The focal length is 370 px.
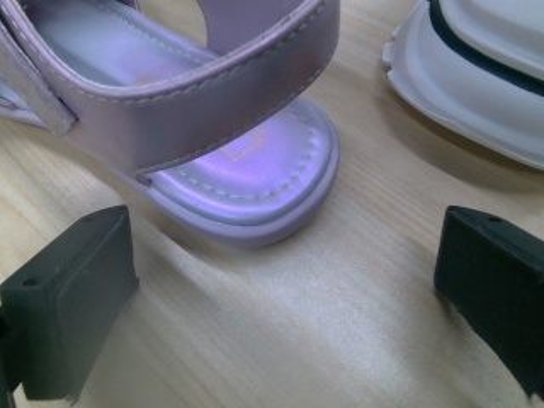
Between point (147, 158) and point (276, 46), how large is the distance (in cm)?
3.2

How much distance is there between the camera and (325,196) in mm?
107

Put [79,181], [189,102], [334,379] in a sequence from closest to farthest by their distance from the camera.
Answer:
[189,102]
[334,379]
[79,181]

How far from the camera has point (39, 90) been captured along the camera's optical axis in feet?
0.222

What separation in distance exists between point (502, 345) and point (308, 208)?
2.06 inches

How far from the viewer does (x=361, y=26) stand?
0.502 ft

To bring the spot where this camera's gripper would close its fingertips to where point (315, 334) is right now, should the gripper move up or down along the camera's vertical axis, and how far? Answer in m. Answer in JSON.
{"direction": "down", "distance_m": 0.027}

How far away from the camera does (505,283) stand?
0.073 metres

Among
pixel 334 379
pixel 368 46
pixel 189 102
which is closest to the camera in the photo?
pixel 189 102

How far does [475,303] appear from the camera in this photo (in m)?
0.080

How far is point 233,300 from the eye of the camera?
0.322ft

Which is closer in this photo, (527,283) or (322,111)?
(527,283)

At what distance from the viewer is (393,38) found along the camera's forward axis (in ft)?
0.468

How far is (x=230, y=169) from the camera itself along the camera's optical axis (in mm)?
108

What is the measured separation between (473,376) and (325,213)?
0.180 feet

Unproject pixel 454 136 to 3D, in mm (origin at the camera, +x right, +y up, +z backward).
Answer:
(61, 23, -127)

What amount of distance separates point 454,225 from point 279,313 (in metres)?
0.047

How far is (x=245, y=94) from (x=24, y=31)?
4.1cm

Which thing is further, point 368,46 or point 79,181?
point 368,46

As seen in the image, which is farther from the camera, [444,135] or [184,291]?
[444,135]

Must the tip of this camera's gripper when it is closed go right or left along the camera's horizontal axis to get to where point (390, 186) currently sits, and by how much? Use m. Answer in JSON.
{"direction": "right", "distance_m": 0.034}

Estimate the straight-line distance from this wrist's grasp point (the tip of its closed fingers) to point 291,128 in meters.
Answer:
0.030

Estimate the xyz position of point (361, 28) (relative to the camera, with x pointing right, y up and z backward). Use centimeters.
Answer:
(3.6, 7.2, -15.3)

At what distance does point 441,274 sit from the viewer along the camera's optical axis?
0.096 m

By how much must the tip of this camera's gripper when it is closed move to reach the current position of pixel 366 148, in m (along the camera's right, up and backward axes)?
(0.029, 0.025, -0.011)

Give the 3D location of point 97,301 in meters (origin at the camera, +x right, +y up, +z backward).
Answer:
(-0.034, -0.019, -0.069)
